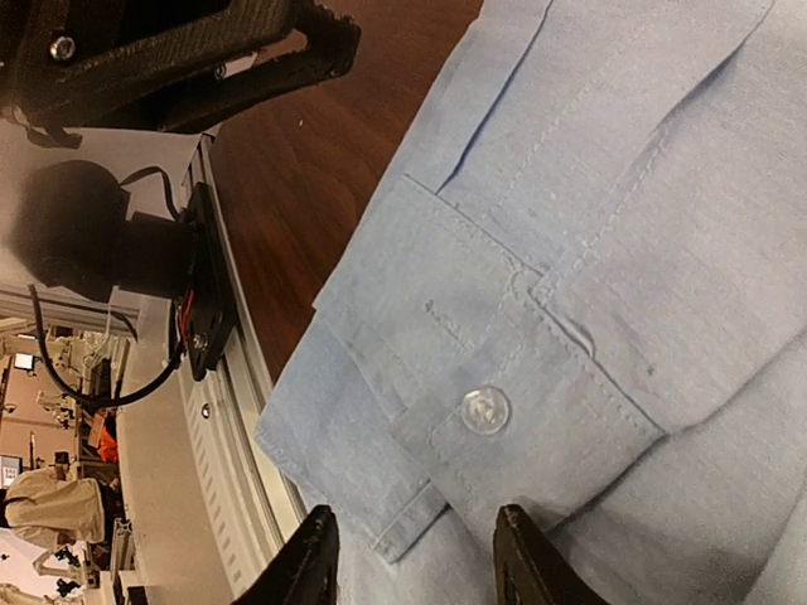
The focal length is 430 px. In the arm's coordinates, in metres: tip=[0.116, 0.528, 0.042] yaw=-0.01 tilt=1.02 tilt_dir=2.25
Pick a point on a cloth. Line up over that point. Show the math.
Cloth: pixel (578, 245)
Where the gripper would land: (460, 518)
Error right in the picture ≈ 0.041 m
Error up in the picture ≈ 0.063 m
Picture right, in the arm's axes = (cos(yaw), sin(yaw)) = (cos(-0.01), sin(-0.01)) = (1.000, -0.010)
Picture up, in the arm's axes = (-sin(yaw), cos(yaw)) = (0.010, 1.000)
Move = error right · picture right + error up · picture up = 0.041 · (1.000, -0.010) + 0.063 · (0.010, 1.000) = (0.042, 0.063) m
Goal = tip + move = (0.116, 0.528) + (0.042, 0.063) = (0.158, 0.591) m
Length of the move = √(0.042² + 0.063²) = 0.076 m
Lined up before the move (within 0.02 m)? 0.076 ≥ 0.02, so no
